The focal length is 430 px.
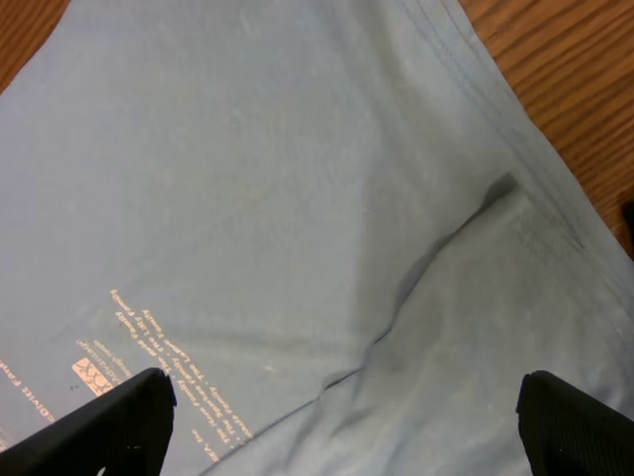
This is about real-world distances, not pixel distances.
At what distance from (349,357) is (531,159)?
0.15m

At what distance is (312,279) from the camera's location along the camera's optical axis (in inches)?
9.70

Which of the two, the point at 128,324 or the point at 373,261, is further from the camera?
the point at 128,324

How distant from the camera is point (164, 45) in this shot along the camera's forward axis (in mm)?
236

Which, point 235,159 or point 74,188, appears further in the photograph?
point 74,188

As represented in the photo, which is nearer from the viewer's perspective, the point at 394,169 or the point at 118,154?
the point at 394,169

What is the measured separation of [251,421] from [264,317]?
75 millimetres

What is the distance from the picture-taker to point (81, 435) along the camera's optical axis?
6.6cm

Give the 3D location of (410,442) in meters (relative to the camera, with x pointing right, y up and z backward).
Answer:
(0.056, -0.123, -0.255)

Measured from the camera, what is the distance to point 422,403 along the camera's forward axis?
24.6cm

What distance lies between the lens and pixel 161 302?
278 millimetres

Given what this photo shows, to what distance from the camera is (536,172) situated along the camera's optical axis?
0.20 m

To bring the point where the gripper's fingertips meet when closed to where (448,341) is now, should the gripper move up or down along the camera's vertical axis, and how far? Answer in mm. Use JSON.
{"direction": "down", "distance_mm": 23}

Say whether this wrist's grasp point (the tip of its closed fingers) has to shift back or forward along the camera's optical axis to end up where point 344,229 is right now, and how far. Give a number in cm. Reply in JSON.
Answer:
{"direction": "forward", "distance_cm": 13.9}

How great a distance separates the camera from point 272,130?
0.758ft

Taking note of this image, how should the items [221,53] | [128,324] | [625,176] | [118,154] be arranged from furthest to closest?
[128,324], [118,154], [221,53], [625,176]

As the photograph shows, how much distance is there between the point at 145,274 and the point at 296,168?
12.1 cm

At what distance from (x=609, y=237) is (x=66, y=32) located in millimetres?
311

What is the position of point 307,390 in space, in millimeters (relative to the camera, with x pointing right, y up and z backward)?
(-6, -94, -265)

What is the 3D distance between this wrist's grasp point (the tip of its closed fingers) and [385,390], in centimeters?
16.9

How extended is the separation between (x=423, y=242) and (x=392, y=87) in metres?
0.08

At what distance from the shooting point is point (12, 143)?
279 millimetres

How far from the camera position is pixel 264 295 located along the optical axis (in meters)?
0.26

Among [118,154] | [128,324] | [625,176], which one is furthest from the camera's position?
[128,324]

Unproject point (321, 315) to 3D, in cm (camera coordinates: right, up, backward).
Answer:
(0.3, -4.5, -25.0)

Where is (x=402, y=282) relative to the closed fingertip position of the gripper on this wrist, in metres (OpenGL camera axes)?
(0.041, 0.010, -0.137)
